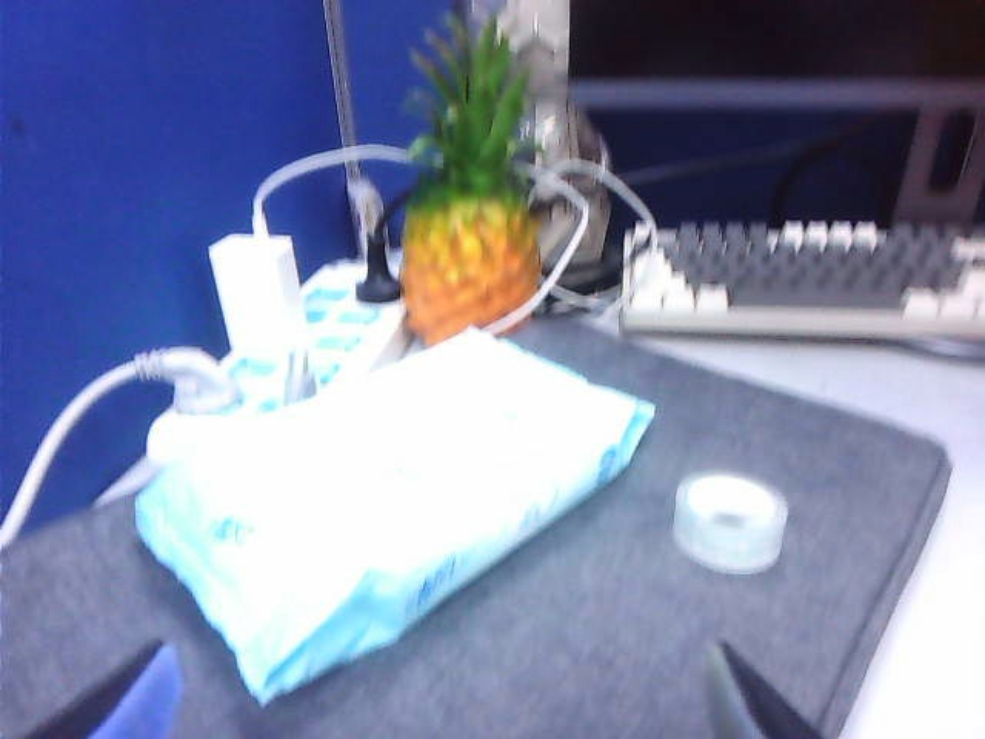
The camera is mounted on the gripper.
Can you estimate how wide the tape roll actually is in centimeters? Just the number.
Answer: 4.5
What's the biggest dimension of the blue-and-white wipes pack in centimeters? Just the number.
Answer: 19.6
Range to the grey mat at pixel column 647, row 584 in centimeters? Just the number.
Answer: 28.3
